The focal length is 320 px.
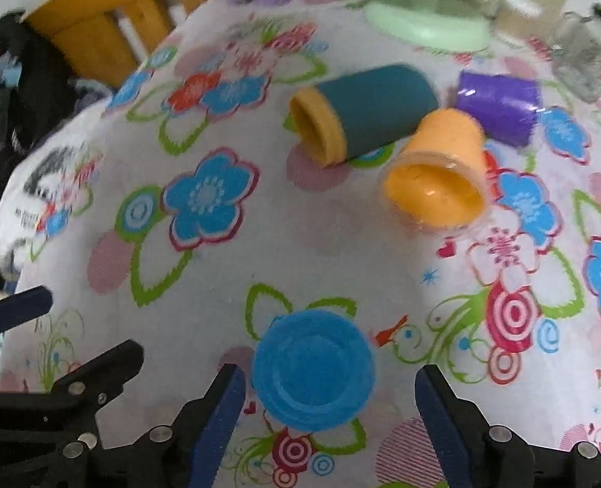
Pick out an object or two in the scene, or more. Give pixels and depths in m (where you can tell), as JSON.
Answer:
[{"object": "purple cup", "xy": [502, 104], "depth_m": 0.207}, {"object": "blue cup", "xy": [313, 370]}, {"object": "flowered tablecloth", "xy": [228, 255], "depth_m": 0.236}, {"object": "teal cup", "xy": [363, 112], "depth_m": 0.212}, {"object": "orange cup", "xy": [436, 176], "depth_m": 0.236}]

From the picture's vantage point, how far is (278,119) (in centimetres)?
28.1

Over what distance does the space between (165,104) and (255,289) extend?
0.799 ft

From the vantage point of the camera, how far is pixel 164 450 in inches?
2.54

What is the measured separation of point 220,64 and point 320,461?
15.83 inches

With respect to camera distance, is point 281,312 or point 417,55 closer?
point 281,312

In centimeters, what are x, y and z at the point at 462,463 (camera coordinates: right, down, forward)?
(4.1, 5.6, 6.0)

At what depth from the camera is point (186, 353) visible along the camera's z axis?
21.2 centimetres

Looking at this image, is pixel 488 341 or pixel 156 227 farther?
pixel 156 227

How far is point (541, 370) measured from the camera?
175mm

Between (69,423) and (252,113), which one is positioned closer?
(69,423)

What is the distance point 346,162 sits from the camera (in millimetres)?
255

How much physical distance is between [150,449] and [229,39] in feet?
1.42

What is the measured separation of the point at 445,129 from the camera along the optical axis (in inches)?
7.45

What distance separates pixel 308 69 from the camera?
0.31 metres

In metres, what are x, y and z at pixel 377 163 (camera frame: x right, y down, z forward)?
(0.062, -0.067, 0.251)

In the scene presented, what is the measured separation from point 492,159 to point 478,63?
0.524 ft

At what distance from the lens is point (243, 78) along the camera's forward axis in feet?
1.02
